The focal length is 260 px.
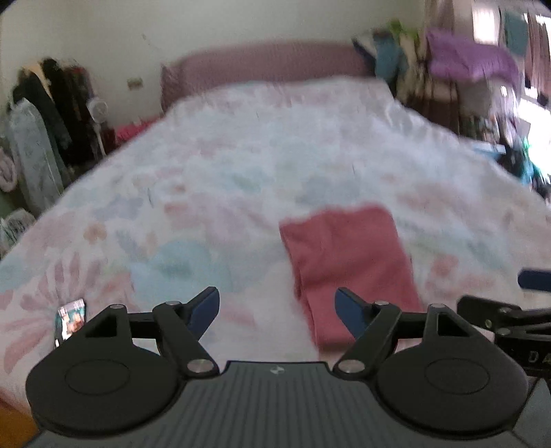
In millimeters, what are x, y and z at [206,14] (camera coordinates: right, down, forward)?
(-633, -1973, 1669)

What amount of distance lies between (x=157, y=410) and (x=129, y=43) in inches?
113.80

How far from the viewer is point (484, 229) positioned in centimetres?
46.9

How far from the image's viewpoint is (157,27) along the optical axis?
66.07 inches

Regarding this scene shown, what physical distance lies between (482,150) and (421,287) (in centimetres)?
185.4

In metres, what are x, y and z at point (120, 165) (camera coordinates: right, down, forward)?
(-0.664, -0.277, 0.932)

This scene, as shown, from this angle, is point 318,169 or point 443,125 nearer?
point 318,169

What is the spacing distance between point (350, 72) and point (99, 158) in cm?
242.4

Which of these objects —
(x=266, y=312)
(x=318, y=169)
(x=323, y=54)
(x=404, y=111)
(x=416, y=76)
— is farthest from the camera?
(x=323, y=54)

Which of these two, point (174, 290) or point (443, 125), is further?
point (443, 125)

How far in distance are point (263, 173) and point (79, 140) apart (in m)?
2.058

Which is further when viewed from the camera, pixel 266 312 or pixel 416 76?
pixel 416 76

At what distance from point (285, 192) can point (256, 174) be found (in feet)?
0.454

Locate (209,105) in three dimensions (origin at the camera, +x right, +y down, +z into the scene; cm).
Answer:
(-46.0, -87.3, 161.1)

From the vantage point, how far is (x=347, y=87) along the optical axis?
156.2 cm

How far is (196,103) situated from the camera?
1663mm

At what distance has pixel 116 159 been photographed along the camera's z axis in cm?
102.7

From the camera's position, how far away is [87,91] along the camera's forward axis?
1716 mm

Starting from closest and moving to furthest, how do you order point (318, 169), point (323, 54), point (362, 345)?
point (362, 345)
point (318, 169)
point (323, 54)

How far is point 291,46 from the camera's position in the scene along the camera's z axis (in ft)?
5.784

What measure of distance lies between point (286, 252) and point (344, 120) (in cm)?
103.1

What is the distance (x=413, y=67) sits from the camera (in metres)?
1.524

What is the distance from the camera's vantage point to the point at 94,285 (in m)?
0.392
